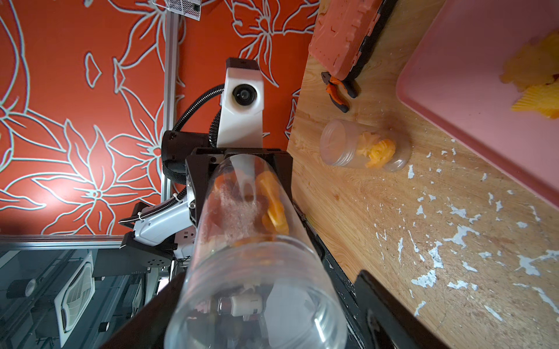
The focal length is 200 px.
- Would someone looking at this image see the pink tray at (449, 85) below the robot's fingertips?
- no
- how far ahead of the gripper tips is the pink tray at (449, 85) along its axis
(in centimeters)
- about 21.6 cm
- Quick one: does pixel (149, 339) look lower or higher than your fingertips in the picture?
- lower
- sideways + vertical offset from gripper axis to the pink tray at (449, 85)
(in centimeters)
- right by 22.9 cm / up by 6.6 cm
